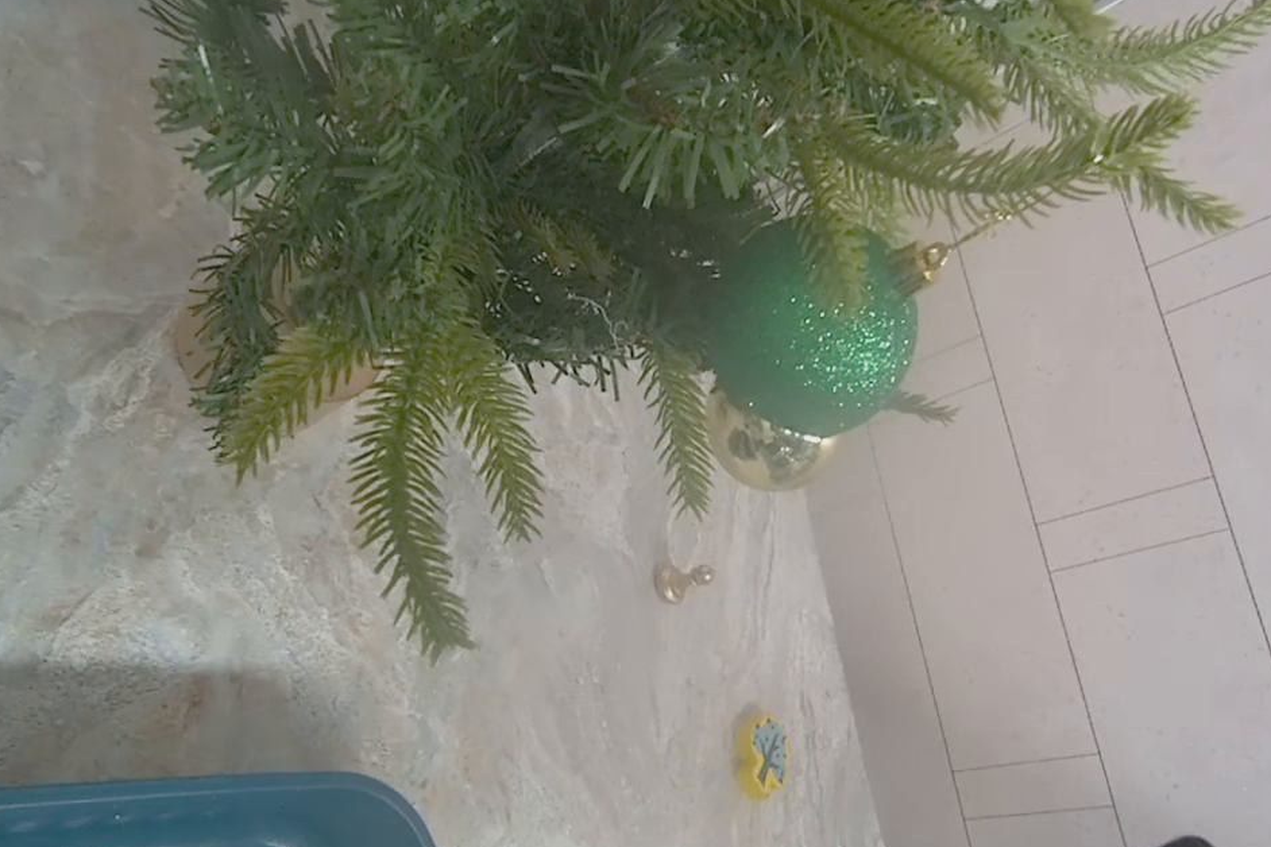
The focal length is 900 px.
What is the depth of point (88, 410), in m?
0.363
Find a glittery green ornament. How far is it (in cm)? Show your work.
Position in the image: (808, 360)
Endpoints: (717, 322), (915, 341)
Span in pixels = sqrt((915 - 717)**2 + (341 - 322)**2) = 199 px
Physical span ~ 5.3 cm
Distance from the camera = focal length * physical span / span in pixels = 900 * 5.3 / 199 = 24.0 cm
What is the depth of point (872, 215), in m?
0.230
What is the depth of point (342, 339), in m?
0.245
